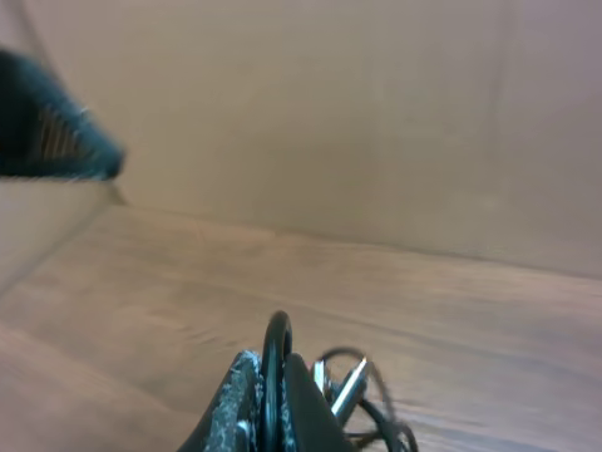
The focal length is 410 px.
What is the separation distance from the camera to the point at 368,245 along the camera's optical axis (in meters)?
0.724

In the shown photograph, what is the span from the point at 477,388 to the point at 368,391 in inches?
5.04

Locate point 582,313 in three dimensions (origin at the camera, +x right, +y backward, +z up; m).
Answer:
(0.364, -0.545, -0.113)

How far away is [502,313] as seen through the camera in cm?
56.7

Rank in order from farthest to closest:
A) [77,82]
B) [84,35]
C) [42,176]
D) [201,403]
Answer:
[77,82] > [84,35] > [201,403] > [42,176]

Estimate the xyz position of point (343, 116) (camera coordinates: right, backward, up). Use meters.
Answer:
(0.060, -0.592, 0.159)

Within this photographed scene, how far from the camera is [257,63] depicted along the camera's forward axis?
596mm

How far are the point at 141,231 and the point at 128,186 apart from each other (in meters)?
0.133

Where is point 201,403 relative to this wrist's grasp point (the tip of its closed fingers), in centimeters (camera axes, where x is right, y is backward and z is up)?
(-13.1, -45.2, -20.7)

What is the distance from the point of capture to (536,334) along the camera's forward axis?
53.3cm

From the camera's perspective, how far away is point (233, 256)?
77.3cm

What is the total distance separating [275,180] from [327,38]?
27.1 centimetres

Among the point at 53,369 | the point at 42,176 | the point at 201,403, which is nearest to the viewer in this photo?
the point at 42,176

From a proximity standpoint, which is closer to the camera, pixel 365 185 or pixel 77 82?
pixel 365 185

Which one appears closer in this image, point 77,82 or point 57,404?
point 57,404

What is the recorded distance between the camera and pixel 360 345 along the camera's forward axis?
570mm

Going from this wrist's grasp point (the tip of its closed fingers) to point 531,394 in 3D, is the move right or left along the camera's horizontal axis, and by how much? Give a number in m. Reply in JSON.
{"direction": "right", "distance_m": 0.267}

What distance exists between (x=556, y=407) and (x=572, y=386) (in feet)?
0.116

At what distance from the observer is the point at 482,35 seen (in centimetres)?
45.6

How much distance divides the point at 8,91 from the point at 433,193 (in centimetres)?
54.2

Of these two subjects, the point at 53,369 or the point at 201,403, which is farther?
the point at 53,369

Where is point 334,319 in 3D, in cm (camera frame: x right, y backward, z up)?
(4.9, -61.4, -14.0)

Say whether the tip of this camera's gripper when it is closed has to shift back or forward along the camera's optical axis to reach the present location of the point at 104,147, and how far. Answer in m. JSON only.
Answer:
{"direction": "forward", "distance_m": 0.099}

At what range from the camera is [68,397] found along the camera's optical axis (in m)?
0.596

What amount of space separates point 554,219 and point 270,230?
47.5cm

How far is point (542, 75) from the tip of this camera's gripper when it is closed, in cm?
49.5

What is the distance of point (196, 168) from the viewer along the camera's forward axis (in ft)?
2.651
